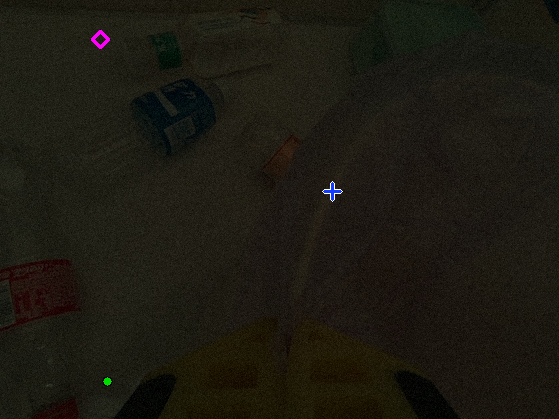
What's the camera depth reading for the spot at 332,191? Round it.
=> I'd estimate 4 inches.
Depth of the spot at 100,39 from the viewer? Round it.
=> About 16 inches from the camera.
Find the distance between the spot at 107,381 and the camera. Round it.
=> 12 inches from the camera.
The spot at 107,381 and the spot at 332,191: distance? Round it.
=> Around 13 inches, point to point.
